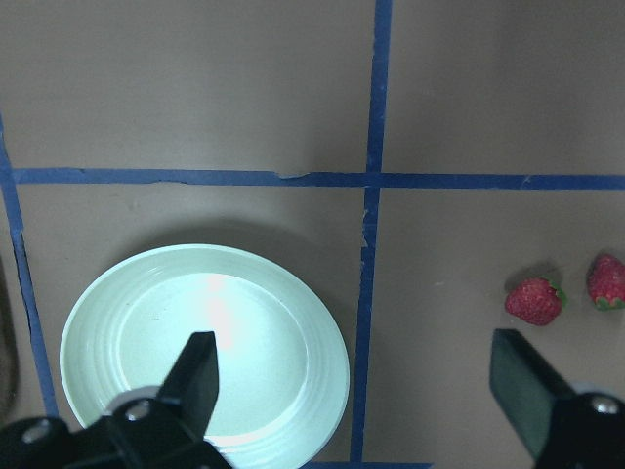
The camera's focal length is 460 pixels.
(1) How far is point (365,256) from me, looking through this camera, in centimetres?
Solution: About 31.1 centimetres.
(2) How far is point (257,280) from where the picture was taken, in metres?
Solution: About 0.304 metres.
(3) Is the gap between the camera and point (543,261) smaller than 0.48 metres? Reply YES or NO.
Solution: YES.
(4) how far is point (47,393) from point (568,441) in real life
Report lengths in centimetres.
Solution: About 37.3 centimetres.
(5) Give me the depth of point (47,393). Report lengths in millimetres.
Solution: About 346 millimetres.
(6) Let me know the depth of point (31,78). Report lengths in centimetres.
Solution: About 27.4 centimetres.
